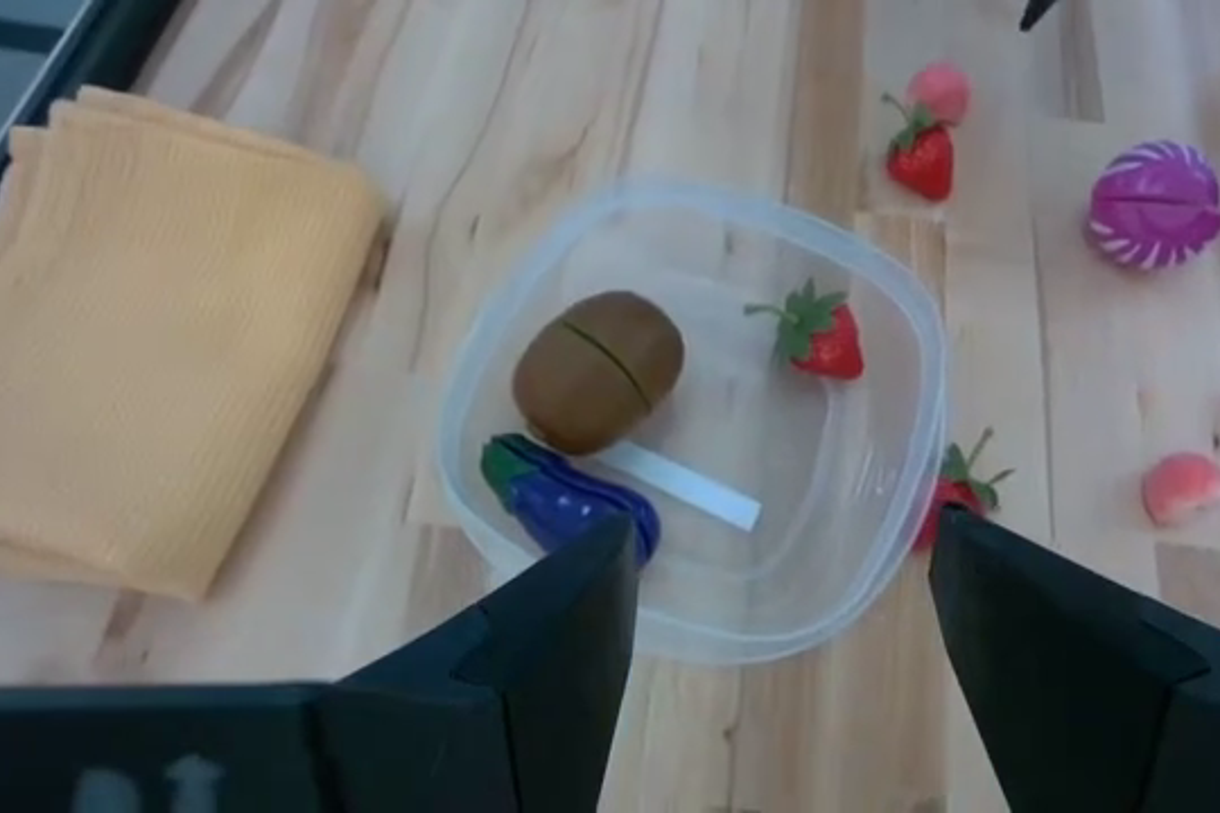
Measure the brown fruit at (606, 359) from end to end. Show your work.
Actual size ≈ 6.5 cm
Edges: (534, 432), (659, 307)
Size in the image = √((659 - 534)² + (432 - 307)²) = 177 px
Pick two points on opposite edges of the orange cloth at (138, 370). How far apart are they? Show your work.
Actual size ≈ 18.4 cm
Edges: (75, 579), (213, 123)
Size in the image = √((213 - 75)² + (579 - 123)²) = 476 px
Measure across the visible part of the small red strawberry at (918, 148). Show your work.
Actual size ≈ 4.3 cm
Edges: (917, 103), (920, 196)
Size in the image = √((920 - 917)² + (196 - 103)²) = 93 px
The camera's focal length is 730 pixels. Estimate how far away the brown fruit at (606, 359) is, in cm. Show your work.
Distance = focal length · actual size / size in the image = 730 · 6.5 / 177 = 26.8 cm
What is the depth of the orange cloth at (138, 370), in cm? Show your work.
Distance = focal length · actual size / size in the image = 730 · 18.4 / 476 = 28.2 cm
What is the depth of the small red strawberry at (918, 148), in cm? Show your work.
Distance = focal length · actual size / size in the image = 730 · 4.3 / 93 = 33.8 cm
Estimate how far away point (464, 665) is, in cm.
6.2
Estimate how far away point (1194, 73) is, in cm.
40.6
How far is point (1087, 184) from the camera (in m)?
0.370
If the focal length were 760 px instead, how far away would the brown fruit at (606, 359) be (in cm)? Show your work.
Distance = focal length · actual size / size in the image = 760 · 6.5 / 177 = 27.9 cm
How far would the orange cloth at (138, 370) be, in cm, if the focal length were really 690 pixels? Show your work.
Distance = focal length · actual size / size in the image = 690 · 18.4 / 476 = 26.7 cm
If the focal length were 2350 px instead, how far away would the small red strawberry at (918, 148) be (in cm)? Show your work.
Distance = focal length · actual size / size in the image = 2350 · 4.3 / 93 = 108.7 cm
